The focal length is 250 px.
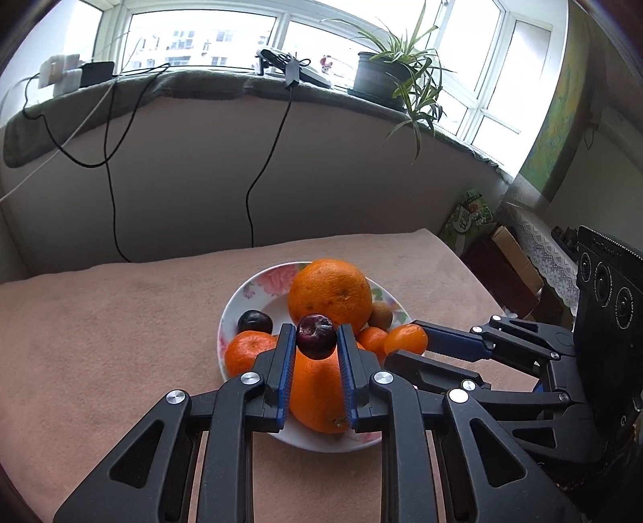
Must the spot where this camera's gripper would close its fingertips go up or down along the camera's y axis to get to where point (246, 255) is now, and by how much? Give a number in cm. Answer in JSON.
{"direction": "up", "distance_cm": 4.9}

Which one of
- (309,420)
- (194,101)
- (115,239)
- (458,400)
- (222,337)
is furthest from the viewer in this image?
(115,239)

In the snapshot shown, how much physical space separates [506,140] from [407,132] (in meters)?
1.655

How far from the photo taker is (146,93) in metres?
0.198

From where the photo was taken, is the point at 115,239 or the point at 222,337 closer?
the point at 222,337

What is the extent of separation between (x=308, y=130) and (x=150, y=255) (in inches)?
13.58

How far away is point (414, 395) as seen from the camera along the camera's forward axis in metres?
0.068

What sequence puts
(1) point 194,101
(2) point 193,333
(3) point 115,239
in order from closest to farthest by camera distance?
1. (2) point 193,333
2. (1) point 194,101
3. (3) point 115,239

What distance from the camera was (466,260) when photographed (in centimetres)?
77.6

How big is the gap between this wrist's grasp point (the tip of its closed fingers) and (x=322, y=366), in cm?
2.4

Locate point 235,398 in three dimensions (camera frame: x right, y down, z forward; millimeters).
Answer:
(-26, 42, 68)

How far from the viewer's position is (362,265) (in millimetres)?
323

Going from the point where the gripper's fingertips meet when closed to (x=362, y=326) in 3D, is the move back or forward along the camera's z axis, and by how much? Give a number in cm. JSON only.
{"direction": "forward", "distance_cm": 9.0}

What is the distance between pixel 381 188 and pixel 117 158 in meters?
0.517

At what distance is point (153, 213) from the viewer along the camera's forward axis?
0.319 m

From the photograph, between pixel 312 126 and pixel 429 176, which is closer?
pixel 312 126

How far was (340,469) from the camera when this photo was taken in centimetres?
13.9

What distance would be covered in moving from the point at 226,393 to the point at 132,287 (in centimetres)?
20.7

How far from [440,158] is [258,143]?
47.3 centimetres

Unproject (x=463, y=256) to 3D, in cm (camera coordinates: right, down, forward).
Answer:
(52.9, -3.8, 77.4)

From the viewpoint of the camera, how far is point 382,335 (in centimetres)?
19.7

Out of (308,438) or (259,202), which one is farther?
(259,202)

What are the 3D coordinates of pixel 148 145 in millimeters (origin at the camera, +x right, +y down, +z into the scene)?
(-231, -167, 250)

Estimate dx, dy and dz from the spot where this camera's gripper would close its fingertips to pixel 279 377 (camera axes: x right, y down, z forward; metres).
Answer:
(-0.013, 0.004, -0.050)

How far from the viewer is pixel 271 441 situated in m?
0.148

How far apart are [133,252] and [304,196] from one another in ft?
1.080

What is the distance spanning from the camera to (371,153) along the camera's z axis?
1.472 ft
